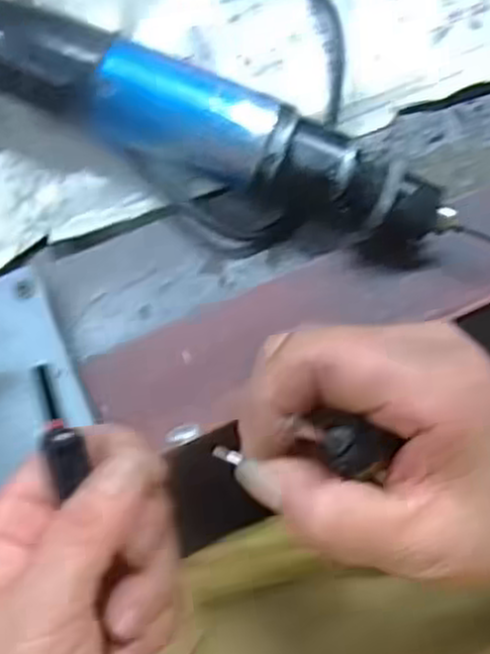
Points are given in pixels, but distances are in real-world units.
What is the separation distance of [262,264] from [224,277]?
0.060 ft

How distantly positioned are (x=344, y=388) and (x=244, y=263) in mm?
146

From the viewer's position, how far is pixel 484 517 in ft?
0.688

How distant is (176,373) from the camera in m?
0.329

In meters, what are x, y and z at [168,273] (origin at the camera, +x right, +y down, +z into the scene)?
(-0.034, -0.022, 0.336)

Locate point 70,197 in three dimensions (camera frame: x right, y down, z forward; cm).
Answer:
(-7.6, -5.5, 33.3)

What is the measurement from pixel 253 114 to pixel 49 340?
0.123m

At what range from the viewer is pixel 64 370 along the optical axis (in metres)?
0.315

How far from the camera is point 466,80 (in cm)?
36.3

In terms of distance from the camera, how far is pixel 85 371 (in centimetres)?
32.1

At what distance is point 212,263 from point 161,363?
50 millimetres

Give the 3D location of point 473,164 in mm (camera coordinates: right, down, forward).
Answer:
(103, -72, 361)

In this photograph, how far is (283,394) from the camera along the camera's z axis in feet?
0.693

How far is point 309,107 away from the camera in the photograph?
35.0 centimetres

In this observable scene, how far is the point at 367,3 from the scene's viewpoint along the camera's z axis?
0.364m

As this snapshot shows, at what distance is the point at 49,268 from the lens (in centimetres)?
32.5
